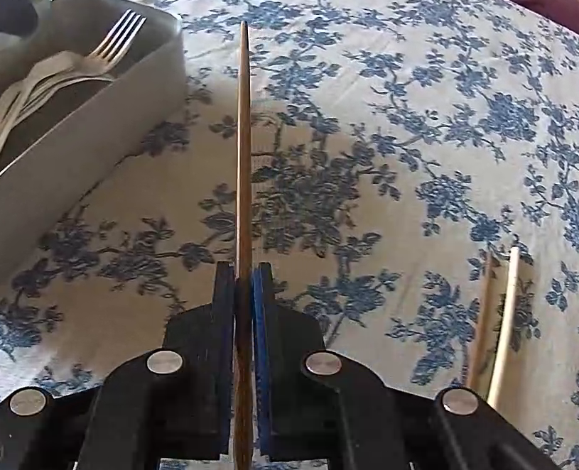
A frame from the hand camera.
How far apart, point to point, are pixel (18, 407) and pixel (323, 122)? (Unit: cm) roughly 25.0 cm
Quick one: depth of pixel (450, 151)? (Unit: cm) roughly 27.9 cm
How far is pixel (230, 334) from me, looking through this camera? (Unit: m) roughly 0.090 m
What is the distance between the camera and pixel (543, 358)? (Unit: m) roughly 0.199 m
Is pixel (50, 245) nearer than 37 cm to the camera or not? yes
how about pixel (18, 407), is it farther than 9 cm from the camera no
